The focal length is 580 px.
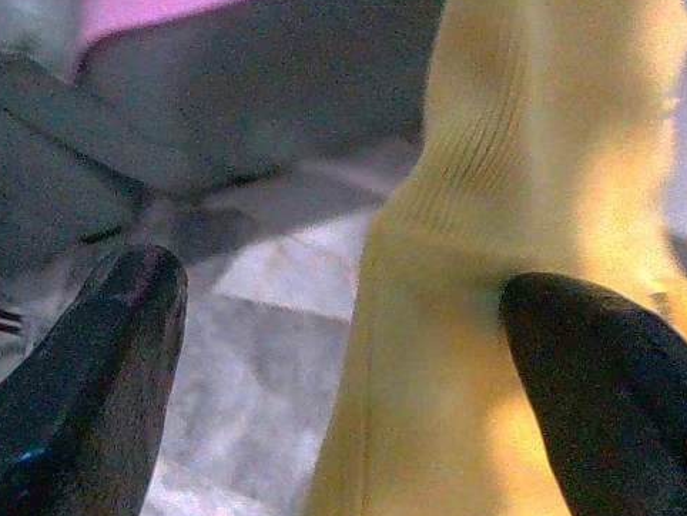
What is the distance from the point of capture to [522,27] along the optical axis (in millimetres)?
100

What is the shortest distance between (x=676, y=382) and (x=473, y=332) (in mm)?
40

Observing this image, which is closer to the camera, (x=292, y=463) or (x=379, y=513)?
(x=379, y=513)

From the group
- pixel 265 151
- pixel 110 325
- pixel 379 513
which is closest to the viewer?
pixel 110 325

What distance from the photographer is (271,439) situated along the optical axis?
2.889 ft

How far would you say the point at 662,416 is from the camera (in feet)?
0.22

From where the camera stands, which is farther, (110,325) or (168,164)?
(168,164)

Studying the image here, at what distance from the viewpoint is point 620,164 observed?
11.5 cm

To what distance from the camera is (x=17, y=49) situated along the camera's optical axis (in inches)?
28.48

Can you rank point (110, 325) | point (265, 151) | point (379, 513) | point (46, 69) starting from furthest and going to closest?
point (265, 151)
point (46, 69)
point (379, 513)
point (110, 325)

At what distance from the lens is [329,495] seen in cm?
9.8

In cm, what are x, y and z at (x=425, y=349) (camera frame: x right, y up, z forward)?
(1.4, -1.6, 10.3)

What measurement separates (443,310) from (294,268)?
2.906 ft

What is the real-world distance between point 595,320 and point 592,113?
0.05 metres

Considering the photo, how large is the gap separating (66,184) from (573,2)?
1078 mm

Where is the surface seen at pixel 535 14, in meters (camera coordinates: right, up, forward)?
(0.033, 0.042, 0.100)

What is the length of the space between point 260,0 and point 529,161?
0.63 m

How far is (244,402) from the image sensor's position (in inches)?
36.49

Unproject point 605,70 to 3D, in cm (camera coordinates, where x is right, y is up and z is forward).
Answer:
(4.7, 3.4, 10.7)

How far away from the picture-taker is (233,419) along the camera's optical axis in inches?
36.41

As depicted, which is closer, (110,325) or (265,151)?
(110,325)

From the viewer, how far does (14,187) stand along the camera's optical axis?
1009 millimetres

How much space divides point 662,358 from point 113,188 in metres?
1.11
